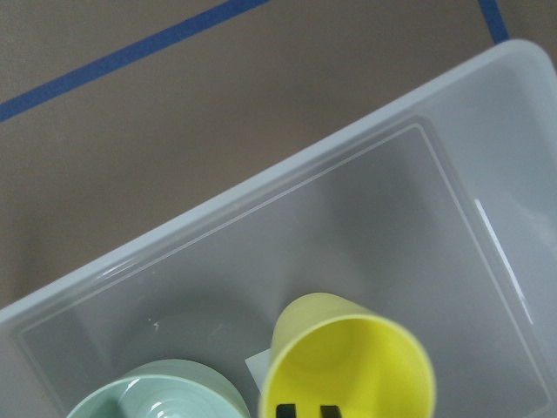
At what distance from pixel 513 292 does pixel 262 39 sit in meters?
0.227

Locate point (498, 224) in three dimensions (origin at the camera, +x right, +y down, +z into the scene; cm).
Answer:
(14.0, 0.8, 25.8)

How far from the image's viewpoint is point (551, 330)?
26.4 centimetres

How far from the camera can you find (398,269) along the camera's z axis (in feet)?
0.852

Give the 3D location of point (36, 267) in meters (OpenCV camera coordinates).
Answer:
(-0.155, 0.036, 0.259)

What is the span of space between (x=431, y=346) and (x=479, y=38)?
0.197 m

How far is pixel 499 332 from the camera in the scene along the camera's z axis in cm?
26.4

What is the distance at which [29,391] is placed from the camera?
0.263 m

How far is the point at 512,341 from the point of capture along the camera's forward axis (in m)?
0.265

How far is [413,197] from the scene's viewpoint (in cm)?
25.6

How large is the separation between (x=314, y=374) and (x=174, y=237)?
122mm

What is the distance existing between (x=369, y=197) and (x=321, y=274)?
5.8 centimetres

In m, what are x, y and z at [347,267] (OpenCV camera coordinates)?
(0.044, 0.036, 0.259)

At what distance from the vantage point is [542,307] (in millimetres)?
263

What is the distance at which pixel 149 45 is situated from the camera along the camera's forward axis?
0.813 ft

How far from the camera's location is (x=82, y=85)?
0.819ft

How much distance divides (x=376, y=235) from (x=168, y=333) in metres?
0.148

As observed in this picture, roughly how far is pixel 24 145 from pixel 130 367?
0.156m
